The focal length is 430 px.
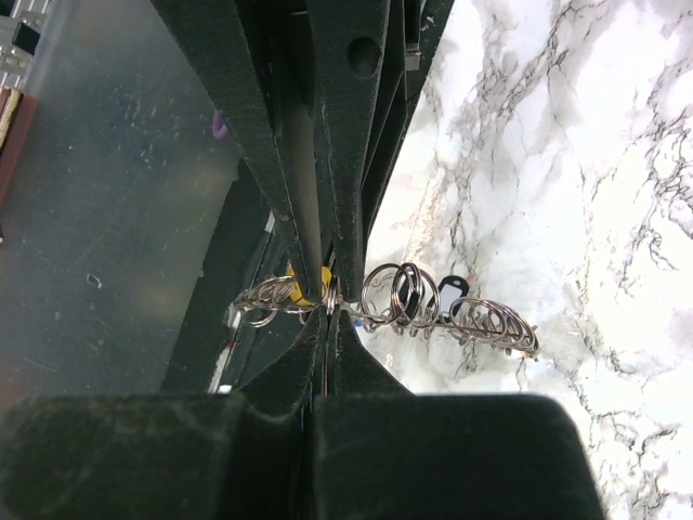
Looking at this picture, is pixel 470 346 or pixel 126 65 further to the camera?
pixel 126 65

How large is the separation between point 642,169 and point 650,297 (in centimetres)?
9.2

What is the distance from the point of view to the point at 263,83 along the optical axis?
0.11 meters

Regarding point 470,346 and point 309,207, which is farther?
point 470,346

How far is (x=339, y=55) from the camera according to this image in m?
0.10

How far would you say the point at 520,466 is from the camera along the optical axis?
0.03 metres

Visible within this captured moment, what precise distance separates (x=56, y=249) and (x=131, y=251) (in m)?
0.12

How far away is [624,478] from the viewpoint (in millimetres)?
281

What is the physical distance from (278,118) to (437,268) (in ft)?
0.81

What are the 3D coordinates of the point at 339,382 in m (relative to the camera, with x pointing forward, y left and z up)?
(0.086, 0.002, -0.024)

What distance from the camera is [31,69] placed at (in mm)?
562

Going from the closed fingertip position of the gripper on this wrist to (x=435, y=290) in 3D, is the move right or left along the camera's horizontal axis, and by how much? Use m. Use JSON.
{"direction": "right", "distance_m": 0.074}

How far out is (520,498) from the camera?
0.03 m

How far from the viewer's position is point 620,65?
317mm

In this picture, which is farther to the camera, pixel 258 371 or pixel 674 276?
pixel 258 371

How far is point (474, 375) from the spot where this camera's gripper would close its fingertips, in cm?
21.2

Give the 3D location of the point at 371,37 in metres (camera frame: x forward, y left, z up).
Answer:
(0.097, -0.005, 0.051)

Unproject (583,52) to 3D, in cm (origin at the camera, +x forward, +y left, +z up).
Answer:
(32.7, -18.2, 16.3)

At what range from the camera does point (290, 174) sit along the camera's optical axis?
0.414 feet

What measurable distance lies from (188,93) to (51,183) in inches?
8.57

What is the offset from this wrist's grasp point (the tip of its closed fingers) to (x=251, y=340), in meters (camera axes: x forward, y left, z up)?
(0.244, 0.084, -0.053)

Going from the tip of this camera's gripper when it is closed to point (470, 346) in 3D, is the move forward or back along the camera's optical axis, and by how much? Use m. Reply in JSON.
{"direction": "forward", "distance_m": 0.176}

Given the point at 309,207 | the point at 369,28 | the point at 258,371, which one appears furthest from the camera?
the point at 258,371

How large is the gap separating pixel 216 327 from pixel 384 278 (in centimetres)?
17.2

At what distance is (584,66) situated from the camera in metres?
0.33

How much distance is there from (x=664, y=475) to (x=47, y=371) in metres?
0.58

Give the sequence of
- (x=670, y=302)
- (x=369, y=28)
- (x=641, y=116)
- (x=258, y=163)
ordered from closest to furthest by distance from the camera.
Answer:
(x=369, y=28)
(x=258, y=163)
(x=670, y=302)
(x=641, y=116)
